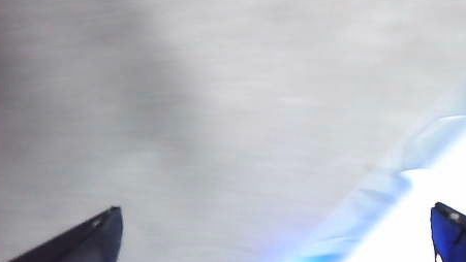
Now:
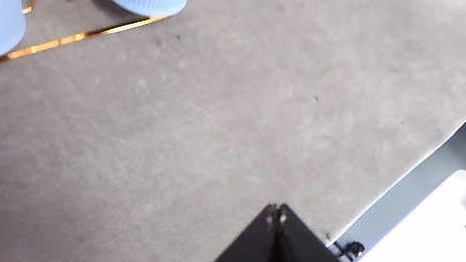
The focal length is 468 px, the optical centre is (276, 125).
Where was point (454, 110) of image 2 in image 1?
out of view
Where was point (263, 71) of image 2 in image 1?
out of view
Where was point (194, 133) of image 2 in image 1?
[211, 34]
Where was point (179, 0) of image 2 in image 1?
out of view
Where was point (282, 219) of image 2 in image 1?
on the gripper
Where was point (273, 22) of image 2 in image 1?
out of view
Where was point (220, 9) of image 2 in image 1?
out of view
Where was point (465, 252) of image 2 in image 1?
out of view
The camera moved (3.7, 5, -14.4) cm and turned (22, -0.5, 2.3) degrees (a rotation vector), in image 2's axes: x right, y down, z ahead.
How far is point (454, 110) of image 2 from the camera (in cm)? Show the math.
Same point in image 1: out of view, so can't triangulate
Depth ≈ 64.1 cm
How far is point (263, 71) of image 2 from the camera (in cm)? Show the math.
Same point in image 1: out of view, so can't triangulate
Depth ≈ 51.1 cm
